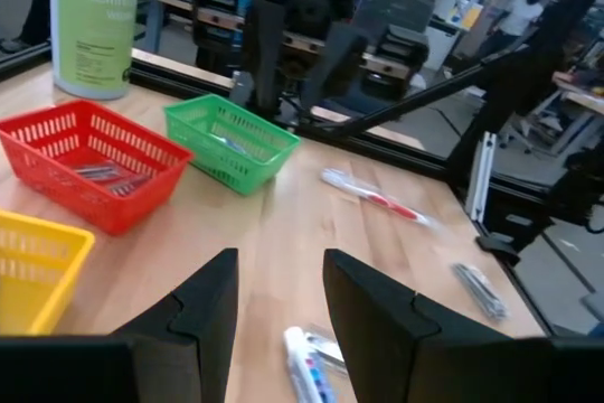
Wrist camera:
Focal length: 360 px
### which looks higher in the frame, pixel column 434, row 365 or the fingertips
The fingertips are higher in the frame.

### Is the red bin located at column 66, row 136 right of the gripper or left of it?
Pretty sure it's left.

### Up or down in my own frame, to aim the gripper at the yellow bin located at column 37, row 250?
Move the gripper down.

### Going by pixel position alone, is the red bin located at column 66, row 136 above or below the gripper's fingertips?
The red bin located at column 66, row 136 appears above the gripper's fingertips in the camera image.

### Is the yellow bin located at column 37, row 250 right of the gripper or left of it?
Pretty sure it's left.

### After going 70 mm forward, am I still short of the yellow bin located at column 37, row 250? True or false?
true

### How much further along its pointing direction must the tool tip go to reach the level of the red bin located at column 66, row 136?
Approx. 296 mm.

